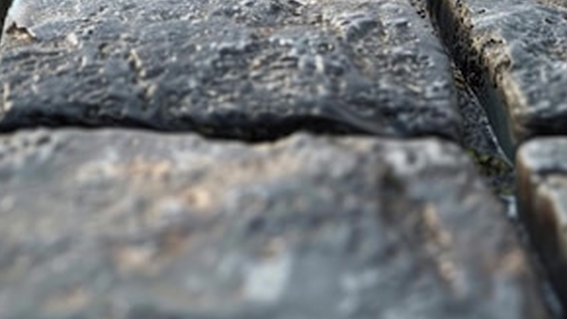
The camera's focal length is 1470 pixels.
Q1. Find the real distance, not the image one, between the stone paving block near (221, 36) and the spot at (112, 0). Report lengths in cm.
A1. Around 4.0cm, point to point.

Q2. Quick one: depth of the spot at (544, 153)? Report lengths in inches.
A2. It's 14.1in away.

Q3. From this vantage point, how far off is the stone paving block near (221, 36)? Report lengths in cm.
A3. 40.7cm or so.

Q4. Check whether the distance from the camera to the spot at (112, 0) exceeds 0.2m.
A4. yes

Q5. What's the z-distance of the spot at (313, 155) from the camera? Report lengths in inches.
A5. Roughly 14.0in.

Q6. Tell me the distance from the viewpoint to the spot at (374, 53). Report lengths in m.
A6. Estimated at 0.401m.

